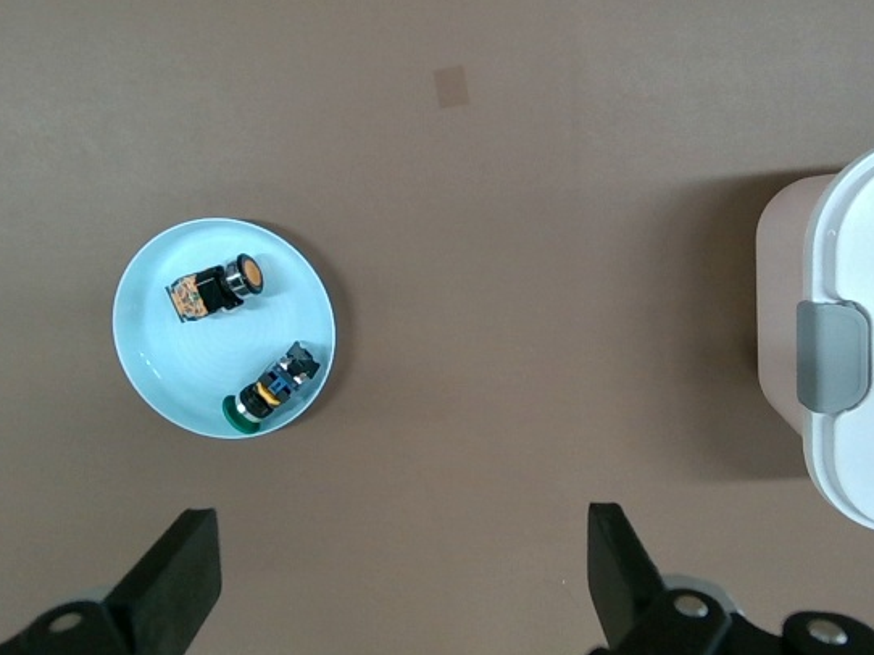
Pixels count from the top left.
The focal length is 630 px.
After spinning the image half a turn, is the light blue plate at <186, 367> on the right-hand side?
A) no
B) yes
B) yes
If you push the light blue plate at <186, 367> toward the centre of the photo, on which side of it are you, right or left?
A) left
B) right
A) left
